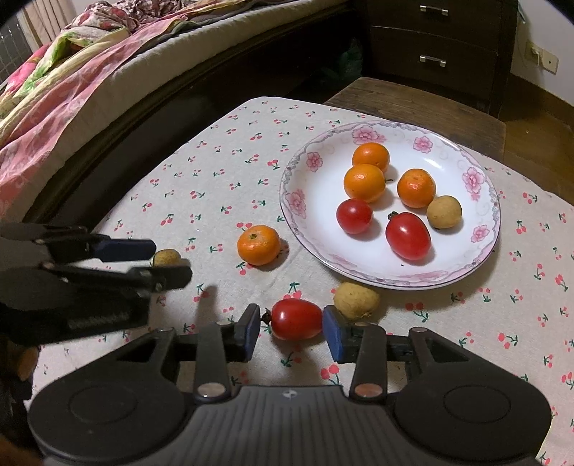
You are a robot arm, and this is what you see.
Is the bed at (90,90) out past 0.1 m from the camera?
yes

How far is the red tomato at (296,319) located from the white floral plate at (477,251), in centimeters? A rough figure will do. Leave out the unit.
13

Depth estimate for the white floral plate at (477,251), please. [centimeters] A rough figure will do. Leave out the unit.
15

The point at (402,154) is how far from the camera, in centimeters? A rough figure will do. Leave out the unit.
24

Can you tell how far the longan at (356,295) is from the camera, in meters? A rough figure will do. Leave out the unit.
0.16

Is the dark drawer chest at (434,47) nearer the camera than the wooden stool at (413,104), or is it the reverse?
wooden stool

